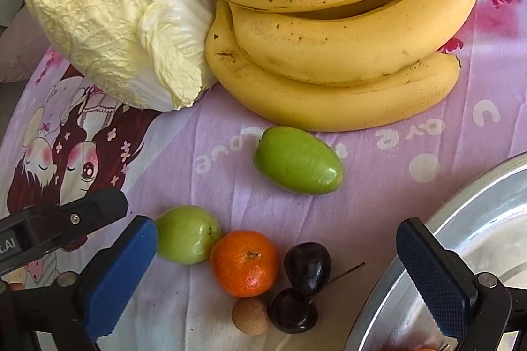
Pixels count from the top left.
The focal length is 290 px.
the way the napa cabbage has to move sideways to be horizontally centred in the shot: right.
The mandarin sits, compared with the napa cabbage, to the right in the photo.
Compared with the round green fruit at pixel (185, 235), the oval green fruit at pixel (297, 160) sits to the right in the photo.
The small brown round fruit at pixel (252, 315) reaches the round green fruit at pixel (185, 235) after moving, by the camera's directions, 4 cm to the left, 4 cm up and 2 cm forward.
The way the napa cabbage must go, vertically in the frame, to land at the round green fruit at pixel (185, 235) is down.
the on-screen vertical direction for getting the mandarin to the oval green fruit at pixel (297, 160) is up
